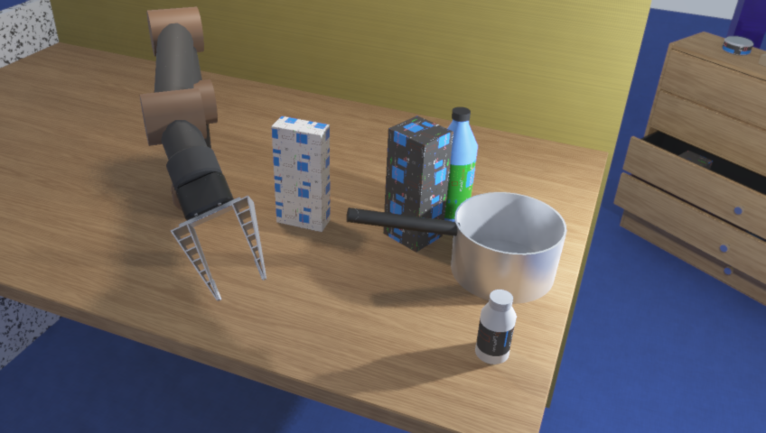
1. If I'm looking through this camera, how far away is the bottle at pixel (x=496, y=328)?
931 mm
2. If I'm looking through this camera, how far away is the point at (x=466, y=283)?
1090 mm
3. If I'm looking through this camera, how far away is the box at pixel (x=417, y=176)?
1097 mm
4. If I'm looking through this camera, how far away is the pot at pixel (x=496, y=231)?
1196 mm
5. If I'm looking through this camera, how far away is the point at (x=438, y=290)?
1092 mm
6. If I'm looking through this camera, how far away is the point at (x=537, y=244)?
1175 mm
